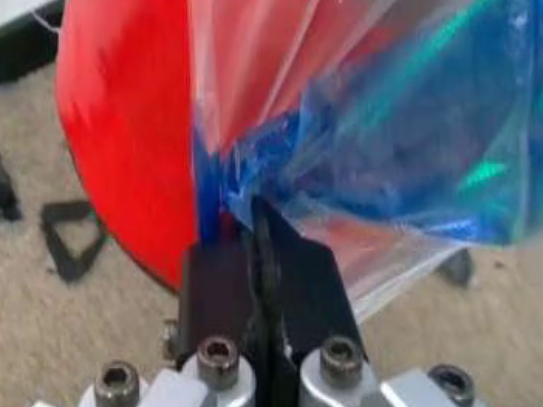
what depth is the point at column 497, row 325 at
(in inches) Approximately 18.7 inches.
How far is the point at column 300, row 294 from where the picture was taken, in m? Approximately 0.107 meters.
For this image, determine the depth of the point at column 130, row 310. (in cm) Close to 40.9 centimeters.
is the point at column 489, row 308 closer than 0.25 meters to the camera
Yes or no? No.
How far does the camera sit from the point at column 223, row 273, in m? Close to 0.113 meters.
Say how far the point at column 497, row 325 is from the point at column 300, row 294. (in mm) Best guess: 421 millimeters.
